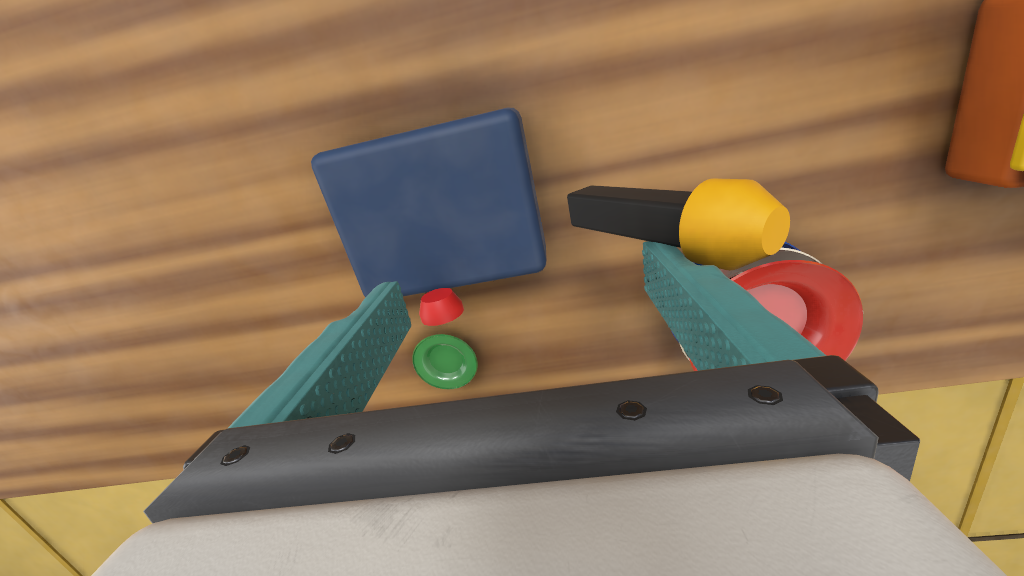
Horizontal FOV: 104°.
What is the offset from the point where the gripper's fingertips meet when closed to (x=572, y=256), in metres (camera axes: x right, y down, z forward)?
(0.045, -0.025, 0.143)

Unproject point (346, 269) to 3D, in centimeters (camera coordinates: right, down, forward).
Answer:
(-14.1, -1.6, 34.6)

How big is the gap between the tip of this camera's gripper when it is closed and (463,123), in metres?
0.121

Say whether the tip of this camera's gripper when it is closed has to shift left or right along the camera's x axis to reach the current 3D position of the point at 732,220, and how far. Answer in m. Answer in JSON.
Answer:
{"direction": "right", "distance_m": 0.068}

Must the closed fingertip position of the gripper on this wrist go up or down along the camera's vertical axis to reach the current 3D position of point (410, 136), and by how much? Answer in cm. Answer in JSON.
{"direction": "up", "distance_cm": 9.3}

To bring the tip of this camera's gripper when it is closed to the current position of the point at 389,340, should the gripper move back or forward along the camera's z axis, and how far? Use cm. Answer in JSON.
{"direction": "back", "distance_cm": 1.9}

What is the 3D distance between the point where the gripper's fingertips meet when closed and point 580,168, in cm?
15.1

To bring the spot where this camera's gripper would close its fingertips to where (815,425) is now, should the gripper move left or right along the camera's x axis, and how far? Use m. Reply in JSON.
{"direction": "right", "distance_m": 0.039}

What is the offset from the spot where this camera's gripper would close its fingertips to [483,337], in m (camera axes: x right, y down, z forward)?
(-0.030, 0.046, 0.181)

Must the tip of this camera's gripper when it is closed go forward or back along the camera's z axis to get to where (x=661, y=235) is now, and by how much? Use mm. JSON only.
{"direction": "back", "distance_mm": 22}

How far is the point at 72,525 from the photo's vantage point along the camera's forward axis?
6.518 ft

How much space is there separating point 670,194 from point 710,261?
0.037 m

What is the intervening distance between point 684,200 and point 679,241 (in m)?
0.016

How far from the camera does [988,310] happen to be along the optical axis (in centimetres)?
32.7

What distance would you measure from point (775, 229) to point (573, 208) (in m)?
0.095

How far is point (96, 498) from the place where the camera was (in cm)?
188.7

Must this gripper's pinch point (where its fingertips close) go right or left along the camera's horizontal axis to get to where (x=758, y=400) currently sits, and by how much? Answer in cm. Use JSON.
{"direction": "right", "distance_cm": 3.4}

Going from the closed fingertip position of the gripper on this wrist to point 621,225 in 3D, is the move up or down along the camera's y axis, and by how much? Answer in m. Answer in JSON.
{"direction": "up", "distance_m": 0.027}

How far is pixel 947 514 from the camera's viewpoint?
5.279 feet

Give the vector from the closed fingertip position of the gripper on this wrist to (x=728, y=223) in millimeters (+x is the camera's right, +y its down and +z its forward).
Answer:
(67, -20, -53)
